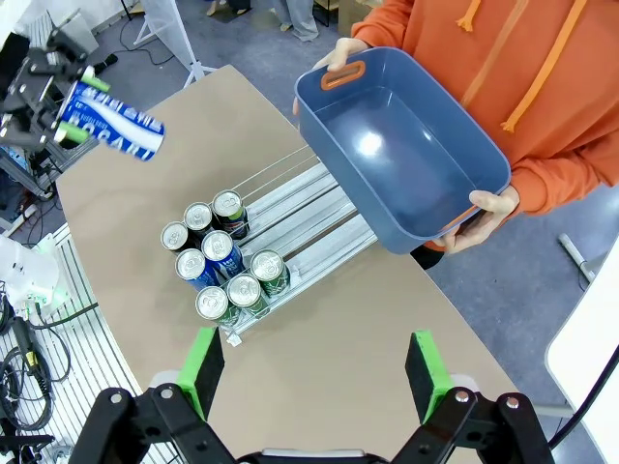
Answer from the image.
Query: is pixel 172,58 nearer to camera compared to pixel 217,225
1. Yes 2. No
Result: 2
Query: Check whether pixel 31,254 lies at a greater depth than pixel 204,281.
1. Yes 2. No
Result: 1
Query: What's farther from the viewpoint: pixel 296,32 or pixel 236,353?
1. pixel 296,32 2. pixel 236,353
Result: 1
